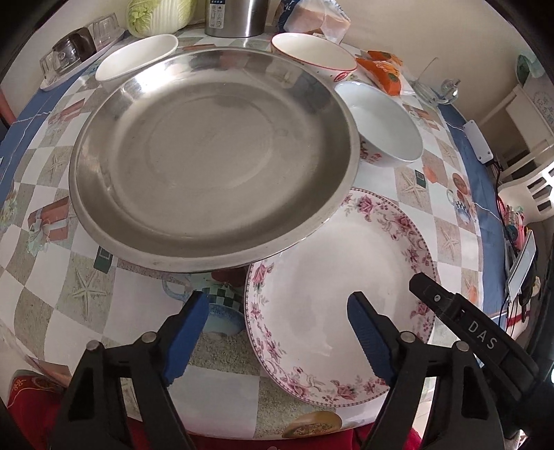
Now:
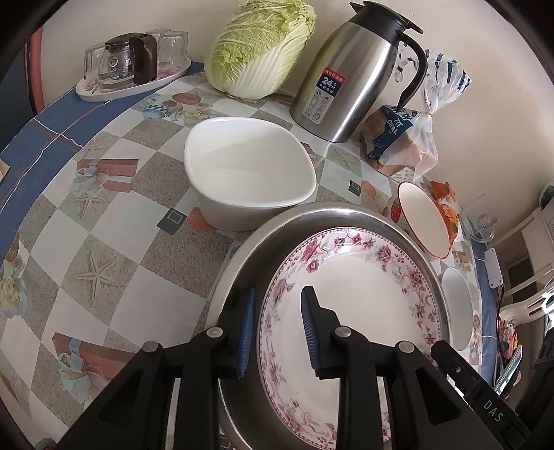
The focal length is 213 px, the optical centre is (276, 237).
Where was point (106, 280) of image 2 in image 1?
[60, 163]
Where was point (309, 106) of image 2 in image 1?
[211, 19]
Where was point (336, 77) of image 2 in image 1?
out of view
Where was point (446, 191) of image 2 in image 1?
[386, 57]
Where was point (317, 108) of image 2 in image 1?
[217, 18]
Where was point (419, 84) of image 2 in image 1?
out of view
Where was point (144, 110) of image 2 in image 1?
[89, 73]
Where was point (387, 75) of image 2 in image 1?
out of view
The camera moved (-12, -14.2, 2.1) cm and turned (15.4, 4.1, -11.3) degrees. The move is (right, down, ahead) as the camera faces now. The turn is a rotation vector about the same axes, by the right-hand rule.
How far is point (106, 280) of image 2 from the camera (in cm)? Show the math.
In image 1: (60, 163)
Lens distortion: too large to triangulate
Depth ≈ 13.5 cm
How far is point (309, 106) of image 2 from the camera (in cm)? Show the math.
In image 1: (211, 19)
Lens distortion: too large to triangulate
Depth ≈ 30.0 cm
